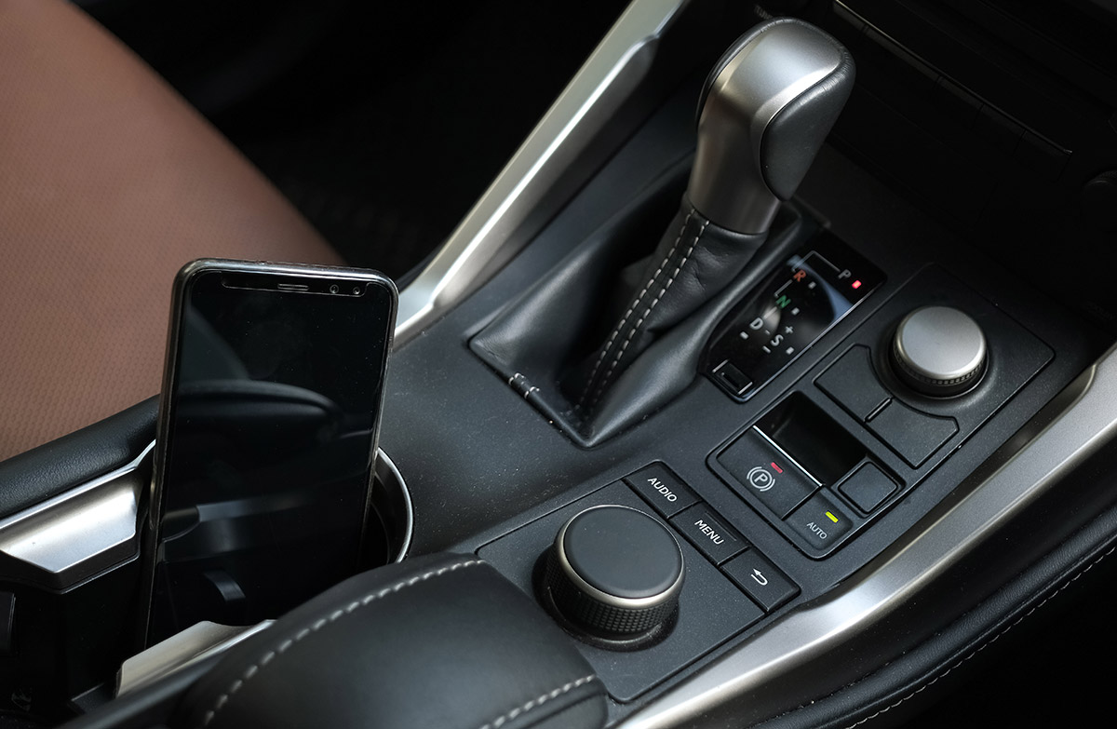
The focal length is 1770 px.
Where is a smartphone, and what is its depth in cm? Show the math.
Pixel: (264, 440)
Opposite edges: (218, 622), (305, 266)
Apparent size = √((305 − 218)² + (622 − 266)²) = 366 px
Physical size ≈ 12.3 cm
Distance = focal length × physical size ÷ apparent size = 1770 × 12.3 ÷ 366 = 59.5 cm
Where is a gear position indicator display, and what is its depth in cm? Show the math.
Pixel: (789, 316)
Opposite edges: (714, 380), (859, 255)
Apparent size = √((859 − 714)² + (380 − 255)²) = 191 px
Physical size ≈ 7.7 cm
Distance = focal length × physical size ÷ apparent size = 1770 × 7.7 ÷ 191 = 71.4 cm
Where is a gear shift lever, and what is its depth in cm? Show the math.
Pixel: (731, 182)
Opposite edges: (586, 421), (821, 32)
Apparent size = √((821 − 586)² + (421 − 32)²) = 454 px
Physical size ≈ 16.7 cm
Distance = focal length × physical size ÷ apparent size = 1770 × 16.7 ÷ 454 = 65.1 cm
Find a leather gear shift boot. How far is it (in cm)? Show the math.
Pixel: (637, 337)
Opposite edges: (516, 390), (787, 206)
Apparent size = √((787 − 516)² + (390 − 206)²) = 328 px
Physical size ≈ 13.1 cm
Distance = focal length × physical size ÷ apparent size = 1770 × 13.1 ÷ 328 = 70.7 cm
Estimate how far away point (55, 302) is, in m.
0.739
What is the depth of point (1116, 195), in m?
0.666
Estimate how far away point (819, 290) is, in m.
0.716
